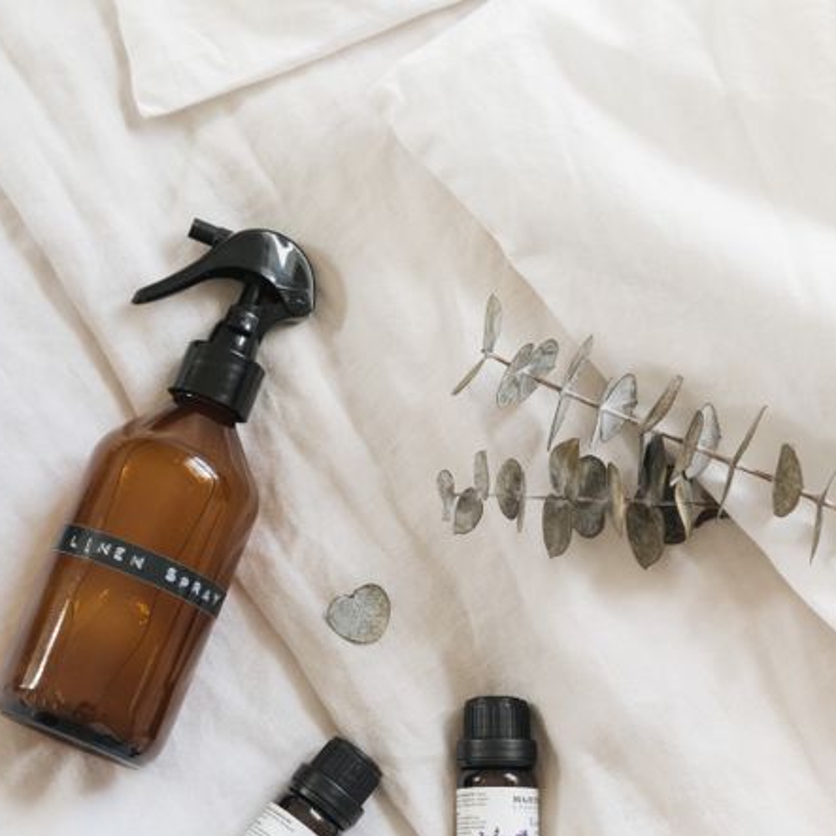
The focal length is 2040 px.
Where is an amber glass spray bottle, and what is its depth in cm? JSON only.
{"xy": [155, 525], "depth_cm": 67.1}
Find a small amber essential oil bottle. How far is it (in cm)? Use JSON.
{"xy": [497, 801], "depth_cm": 68.2}
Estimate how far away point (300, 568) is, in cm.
70.5
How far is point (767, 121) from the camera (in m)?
0.65
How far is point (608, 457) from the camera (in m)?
0.68
